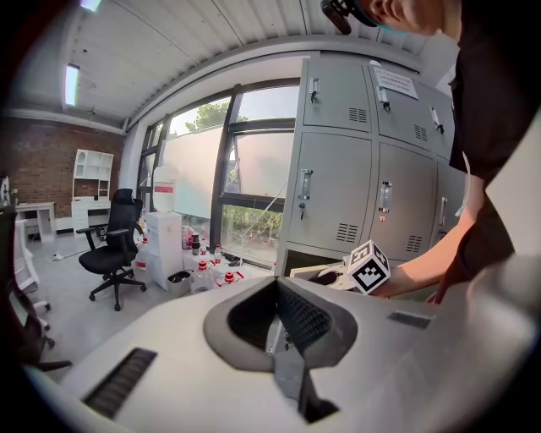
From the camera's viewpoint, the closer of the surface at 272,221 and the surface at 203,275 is the surface at 203,275.
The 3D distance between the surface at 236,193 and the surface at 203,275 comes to 91 centimeters.
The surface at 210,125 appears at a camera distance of 148 centimeters.
